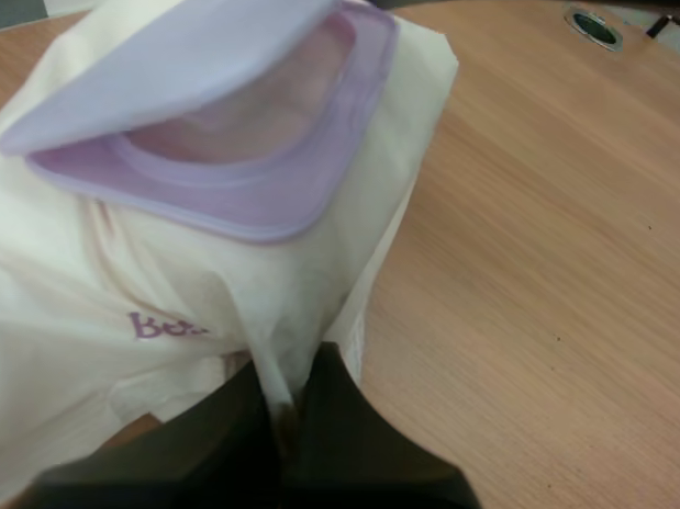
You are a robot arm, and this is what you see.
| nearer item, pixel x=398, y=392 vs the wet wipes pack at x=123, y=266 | wet wipes pack at x=123, y=266 |
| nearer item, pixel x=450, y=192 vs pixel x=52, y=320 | pixel x=52, y=320 |
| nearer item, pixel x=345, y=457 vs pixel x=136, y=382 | pixel x=345, y=457 |
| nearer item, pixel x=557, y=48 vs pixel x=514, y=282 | pixel x=514, y=282 |
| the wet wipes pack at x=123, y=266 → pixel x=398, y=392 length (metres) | 0.107 |
